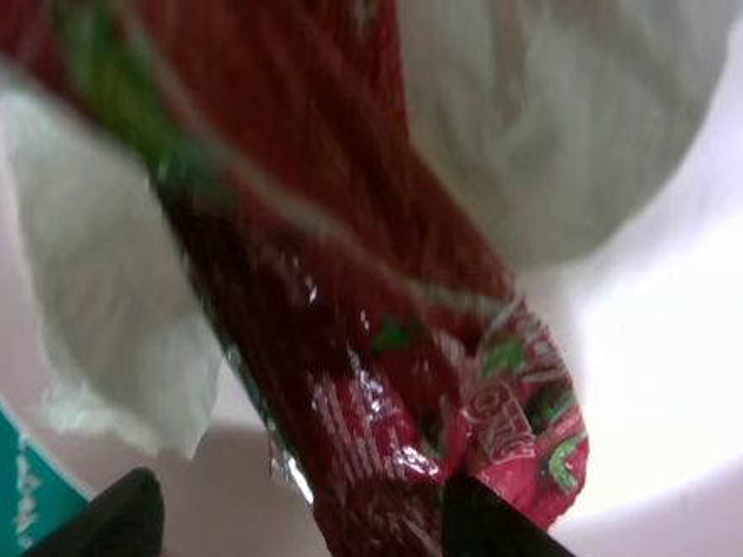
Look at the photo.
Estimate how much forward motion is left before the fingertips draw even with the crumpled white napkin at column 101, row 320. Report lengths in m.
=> 0.023 meters
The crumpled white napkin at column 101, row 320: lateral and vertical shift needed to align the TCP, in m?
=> 0.039 meters left, 0.023 meters up
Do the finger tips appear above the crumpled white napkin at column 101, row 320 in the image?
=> no
